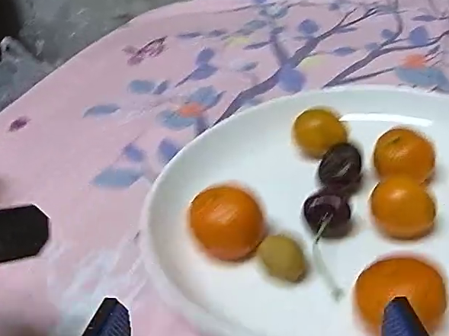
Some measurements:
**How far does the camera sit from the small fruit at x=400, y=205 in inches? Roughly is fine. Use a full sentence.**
The small fruit at x=400, y=205 has a depth from the camera of 10 in.

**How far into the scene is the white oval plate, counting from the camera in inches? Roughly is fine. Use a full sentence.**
In camera coordinates, the white oval plate has a depth of 9 in.

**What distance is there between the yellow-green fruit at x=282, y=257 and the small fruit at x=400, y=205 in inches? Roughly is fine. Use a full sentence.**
The real-world distance between the yellow-green fruit at x=282, y=257 and the small fruit at x=400, y=205 is approximately 3 in.

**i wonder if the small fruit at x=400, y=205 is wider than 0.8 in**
yes

